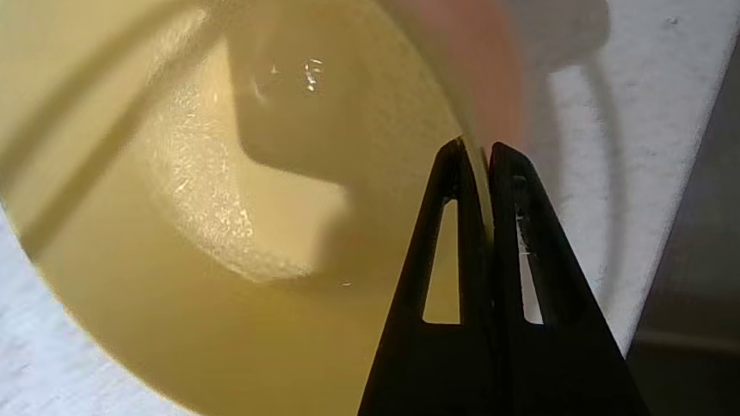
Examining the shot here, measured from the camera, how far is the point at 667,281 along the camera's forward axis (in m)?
0.528

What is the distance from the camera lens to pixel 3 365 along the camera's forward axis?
25.2 cm

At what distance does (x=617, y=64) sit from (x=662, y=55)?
0.068ft

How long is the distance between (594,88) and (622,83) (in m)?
0.013

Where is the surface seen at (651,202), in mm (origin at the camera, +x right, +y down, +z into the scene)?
(129, -2, 244)

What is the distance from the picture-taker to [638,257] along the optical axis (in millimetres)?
253

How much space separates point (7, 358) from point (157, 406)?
0.064m

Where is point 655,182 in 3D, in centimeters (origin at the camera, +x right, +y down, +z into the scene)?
(12.9, -1.1, 24.1)

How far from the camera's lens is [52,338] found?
0.252 m

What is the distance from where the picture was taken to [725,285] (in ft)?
1.750

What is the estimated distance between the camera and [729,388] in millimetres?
490

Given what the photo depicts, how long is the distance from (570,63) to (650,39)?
36 mm

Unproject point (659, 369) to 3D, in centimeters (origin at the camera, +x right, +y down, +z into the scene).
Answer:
(26.5, 14.8, 49.2)

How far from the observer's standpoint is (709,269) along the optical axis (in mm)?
527

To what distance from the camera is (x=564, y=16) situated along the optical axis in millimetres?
215

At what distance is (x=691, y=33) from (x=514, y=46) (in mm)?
78

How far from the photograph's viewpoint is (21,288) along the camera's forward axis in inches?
9.62
